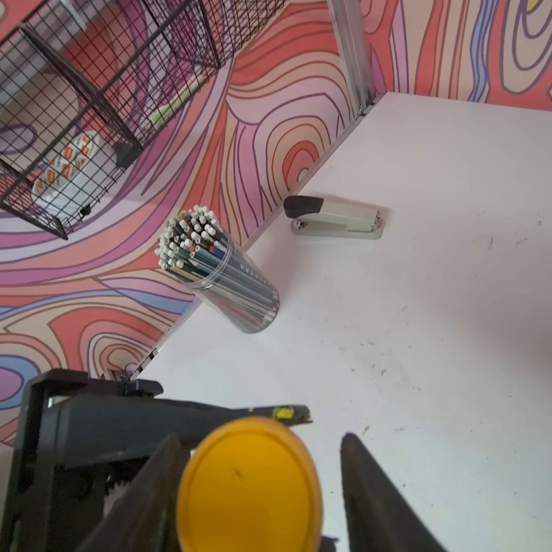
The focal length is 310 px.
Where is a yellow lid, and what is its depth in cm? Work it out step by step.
Position in the image: (227, 516)
Edges: (180, 484), (319, 484)
Apparent size = 319 − 180 = 139 px
True size ≈ 3.0 cm
Depth = focal length × true size ÷ apparent size = 310 × 3.0 ÷ 139 = 6.7 cm
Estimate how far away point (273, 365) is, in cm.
43.7
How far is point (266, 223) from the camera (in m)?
0.642
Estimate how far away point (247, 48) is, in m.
0.499
